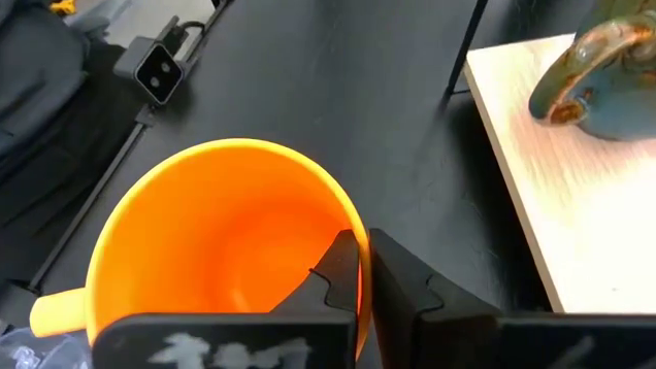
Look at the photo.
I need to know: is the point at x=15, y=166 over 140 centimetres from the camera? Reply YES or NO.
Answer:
NO.
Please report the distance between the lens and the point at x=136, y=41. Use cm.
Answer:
Close to 29.9 centimetres.
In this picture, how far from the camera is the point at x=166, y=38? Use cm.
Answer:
32.0 centimetres from the camera.
